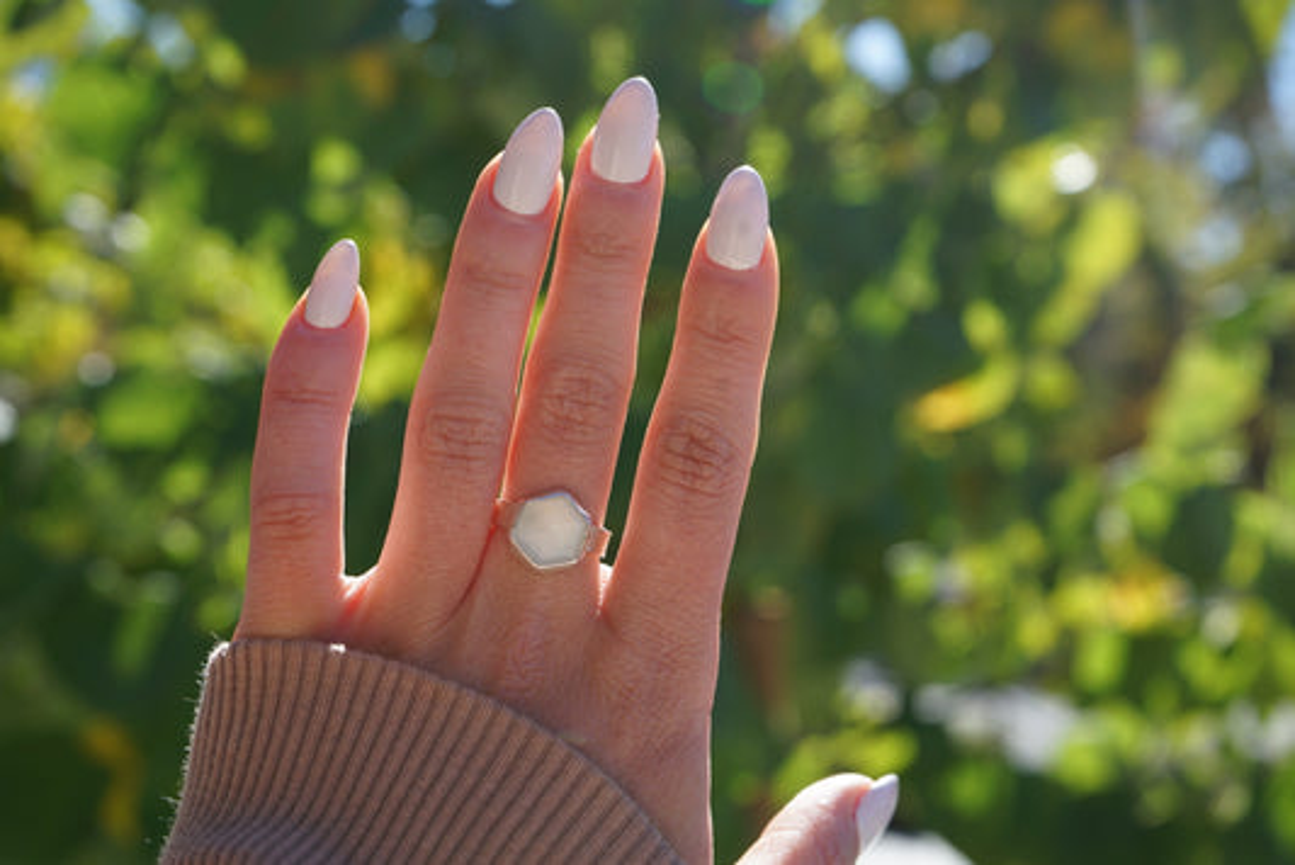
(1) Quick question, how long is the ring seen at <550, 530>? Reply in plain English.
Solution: The estimate for the length of the ring seen at <550, 530> is 1.9 cm.
